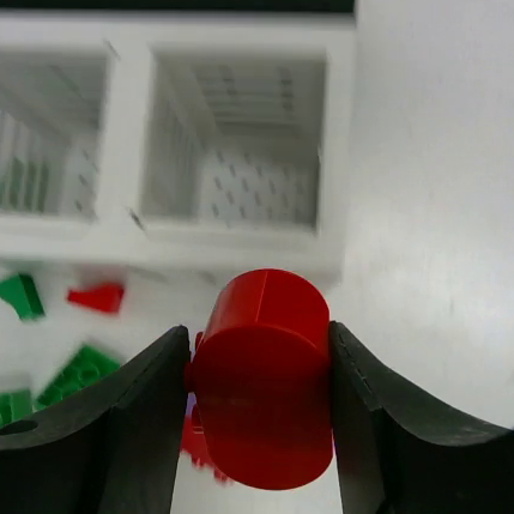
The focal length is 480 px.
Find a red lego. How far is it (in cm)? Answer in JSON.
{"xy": [261, 403], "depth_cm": 13.1}
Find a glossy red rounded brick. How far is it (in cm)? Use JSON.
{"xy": [264, 307], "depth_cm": 12.8}
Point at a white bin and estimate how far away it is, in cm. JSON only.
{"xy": [336, 163], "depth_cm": 18.8}
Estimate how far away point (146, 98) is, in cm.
19.6
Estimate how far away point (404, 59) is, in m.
0.327
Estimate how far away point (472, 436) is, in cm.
6.1
